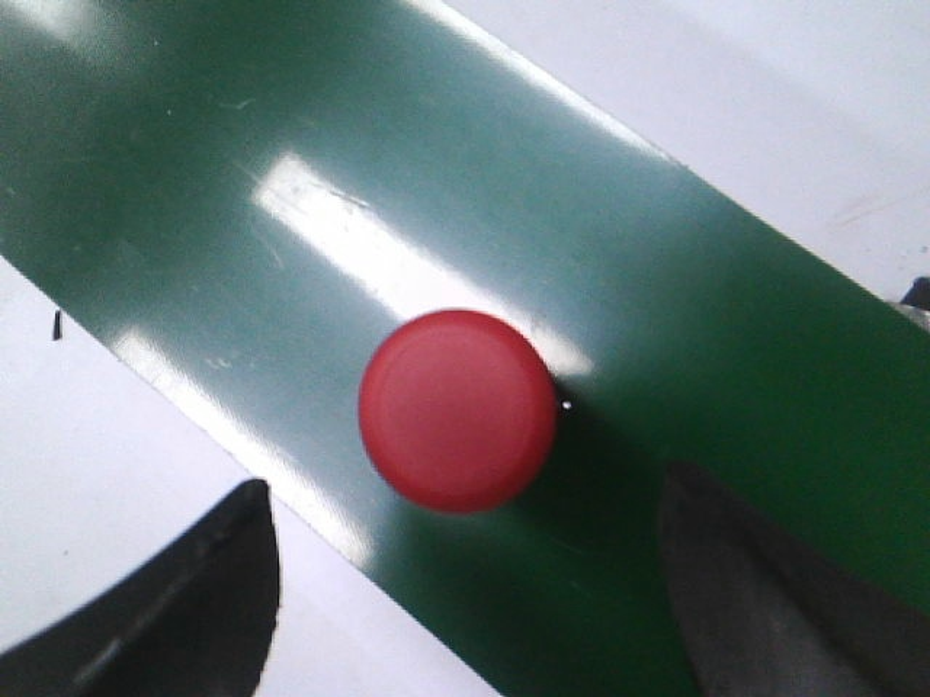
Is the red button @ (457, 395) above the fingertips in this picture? Yes.
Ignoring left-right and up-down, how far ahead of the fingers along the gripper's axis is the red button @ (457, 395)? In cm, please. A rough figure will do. 2 centimetres from the fingertips.
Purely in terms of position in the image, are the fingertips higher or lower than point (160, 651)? In the image, the fingertips appear higher than point (160, 651).
